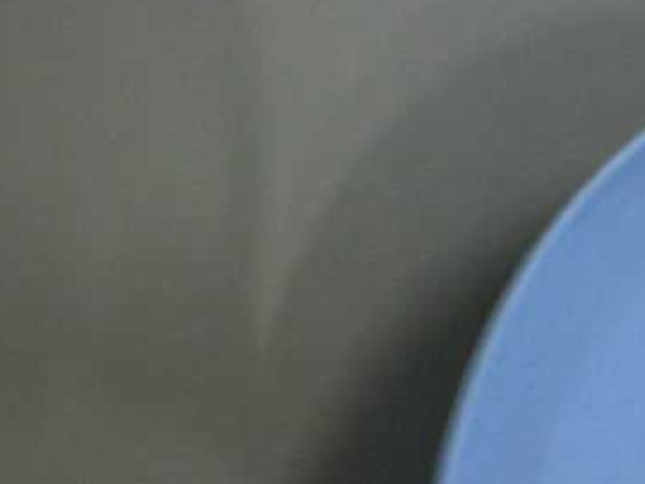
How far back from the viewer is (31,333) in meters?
0.165

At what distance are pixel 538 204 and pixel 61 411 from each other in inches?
4.51

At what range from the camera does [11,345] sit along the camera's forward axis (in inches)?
6.47

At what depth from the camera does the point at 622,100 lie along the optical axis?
205mm

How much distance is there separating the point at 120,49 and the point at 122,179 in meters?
0.027

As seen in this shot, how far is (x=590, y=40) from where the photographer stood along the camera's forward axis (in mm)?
203

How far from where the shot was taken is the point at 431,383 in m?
0.189

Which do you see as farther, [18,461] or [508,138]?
[508,138]

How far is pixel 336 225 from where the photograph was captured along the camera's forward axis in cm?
18.3

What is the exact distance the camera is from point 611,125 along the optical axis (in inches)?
8.03

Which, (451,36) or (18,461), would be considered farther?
(451,36)

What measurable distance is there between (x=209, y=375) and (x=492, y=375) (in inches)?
2.28

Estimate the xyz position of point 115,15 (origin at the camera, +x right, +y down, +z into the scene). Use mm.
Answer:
(-43, -47, 170)

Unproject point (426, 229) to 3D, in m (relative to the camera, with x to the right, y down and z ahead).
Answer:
(0.024, -0.003, 0.189)

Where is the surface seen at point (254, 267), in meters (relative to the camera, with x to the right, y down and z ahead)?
(-0.014, 0.005, 0.178)

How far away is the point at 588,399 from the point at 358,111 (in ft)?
0.273

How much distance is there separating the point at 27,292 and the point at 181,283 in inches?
1.15

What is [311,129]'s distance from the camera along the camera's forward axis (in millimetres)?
182

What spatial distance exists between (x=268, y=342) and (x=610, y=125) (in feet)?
0.330

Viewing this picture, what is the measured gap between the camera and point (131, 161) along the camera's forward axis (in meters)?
0.171

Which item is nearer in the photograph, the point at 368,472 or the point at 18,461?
the point at 18,461
